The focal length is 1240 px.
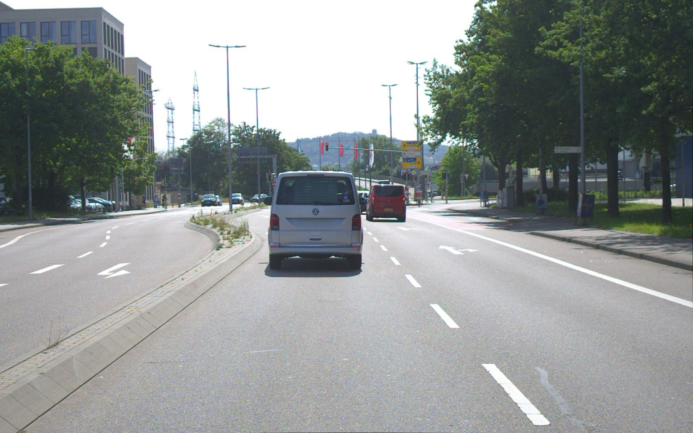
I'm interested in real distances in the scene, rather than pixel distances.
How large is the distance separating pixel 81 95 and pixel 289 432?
71985 millimetres

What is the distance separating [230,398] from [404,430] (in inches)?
70.6

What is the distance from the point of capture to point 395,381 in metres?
10.2

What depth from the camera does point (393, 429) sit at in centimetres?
822

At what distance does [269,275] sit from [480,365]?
12056 mm

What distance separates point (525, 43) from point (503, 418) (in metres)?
51.5

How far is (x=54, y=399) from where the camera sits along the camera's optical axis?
8.78m

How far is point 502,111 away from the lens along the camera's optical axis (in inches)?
2702

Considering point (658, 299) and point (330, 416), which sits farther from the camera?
point (658, 299)

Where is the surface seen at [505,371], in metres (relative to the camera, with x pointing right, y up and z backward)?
(1.42, -1.39, -10.88)

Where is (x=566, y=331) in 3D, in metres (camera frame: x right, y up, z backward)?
(2.49, -1.34, -13.87)

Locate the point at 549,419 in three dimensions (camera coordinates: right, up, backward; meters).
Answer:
(1.42, -1.42, -8.55)

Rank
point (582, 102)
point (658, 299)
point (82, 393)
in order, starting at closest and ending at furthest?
1. point (82, 393)
2. point (658, 299)
3. point (582, 102)

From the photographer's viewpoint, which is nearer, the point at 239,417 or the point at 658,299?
the point at 239,417

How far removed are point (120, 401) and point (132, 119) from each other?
7131cm

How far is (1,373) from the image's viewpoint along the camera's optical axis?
35.1 feet

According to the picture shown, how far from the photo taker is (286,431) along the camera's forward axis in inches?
317

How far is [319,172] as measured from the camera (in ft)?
77.0

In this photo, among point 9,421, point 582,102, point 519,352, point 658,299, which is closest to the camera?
point 9,421

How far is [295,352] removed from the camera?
12002 millimetres

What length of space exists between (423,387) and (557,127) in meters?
54.8

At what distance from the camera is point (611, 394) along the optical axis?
961 centimetres
